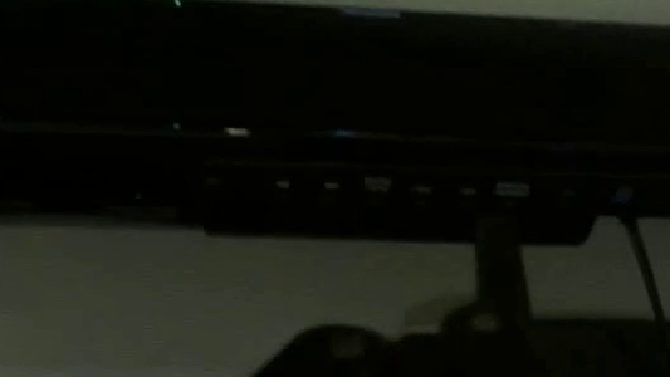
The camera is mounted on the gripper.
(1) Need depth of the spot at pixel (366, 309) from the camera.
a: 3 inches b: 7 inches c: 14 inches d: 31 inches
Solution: c
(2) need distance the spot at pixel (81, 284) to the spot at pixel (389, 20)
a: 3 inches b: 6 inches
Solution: b
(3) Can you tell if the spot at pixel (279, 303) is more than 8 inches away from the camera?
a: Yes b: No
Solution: a
